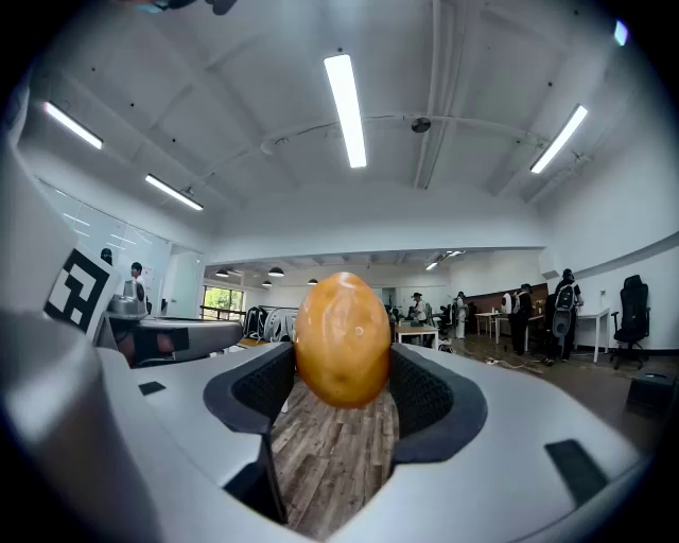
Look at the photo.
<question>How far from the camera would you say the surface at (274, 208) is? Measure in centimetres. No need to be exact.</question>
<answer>381 centimetres.</answer>
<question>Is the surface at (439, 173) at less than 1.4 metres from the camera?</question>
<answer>No.</answer>
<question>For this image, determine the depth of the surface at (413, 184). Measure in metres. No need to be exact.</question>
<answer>3.08 metres.</answer>
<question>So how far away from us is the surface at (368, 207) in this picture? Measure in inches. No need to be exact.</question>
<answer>127 inches.</answer>
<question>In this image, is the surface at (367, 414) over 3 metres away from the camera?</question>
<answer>No.</answer>
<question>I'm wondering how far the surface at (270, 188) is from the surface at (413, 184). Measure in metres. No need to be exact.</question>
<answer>3.35 metres.</answer>
